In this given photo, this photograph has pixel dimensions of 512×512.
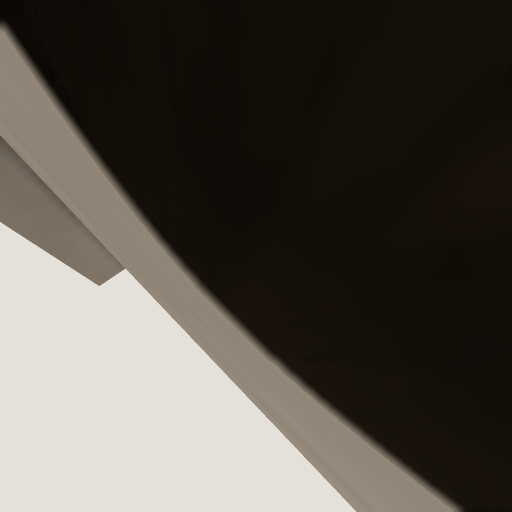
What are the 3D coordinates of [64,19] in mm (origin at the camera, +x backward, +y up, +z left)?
(-216, 258, 209)

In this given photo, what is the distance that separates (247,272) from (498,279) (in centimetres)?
25.8

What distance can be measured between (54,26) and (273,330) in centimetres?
55.0

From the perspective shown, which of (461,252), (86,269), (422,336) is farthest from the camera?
(86,269)

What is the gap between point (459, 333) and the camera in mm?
139

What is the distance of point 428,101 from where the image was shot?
0.082 m

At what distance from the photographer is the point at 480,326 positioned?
0.126m

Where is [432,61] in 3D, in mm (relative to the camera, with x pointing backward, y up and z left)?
(-75, 74, -67)

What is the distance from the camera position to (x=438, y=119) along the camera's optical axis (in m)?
0.084

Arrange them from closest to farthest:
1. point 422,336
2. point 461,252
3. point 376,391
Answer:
point 461,252, point 422,336, point 376,391

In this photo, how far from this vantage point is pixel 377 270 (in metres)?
0.152

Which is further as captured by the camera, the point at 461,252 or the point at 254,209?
the point at 254,209

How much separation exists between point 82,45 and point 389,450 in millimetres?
823

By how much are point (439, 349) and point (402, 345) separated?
2.9cm

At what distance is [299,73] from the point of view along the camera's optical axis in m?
0.106

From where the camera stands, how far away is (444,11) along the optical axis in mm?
67

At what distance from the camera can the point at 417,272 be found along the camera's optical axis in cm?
13.2

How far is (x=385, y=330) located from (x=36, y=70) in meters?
0.722

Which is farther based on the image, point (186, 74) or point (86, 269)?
point (86, 269)

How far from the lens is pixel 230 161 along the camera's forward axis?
18.4 cm

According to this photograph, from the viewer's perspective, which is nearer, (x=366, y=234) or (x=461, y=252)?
(x=461, y=252)

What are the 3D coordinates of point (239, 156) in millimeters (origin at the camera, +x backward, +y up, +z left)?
(-172, 87, 14)

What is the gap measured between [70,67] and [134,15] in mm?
225
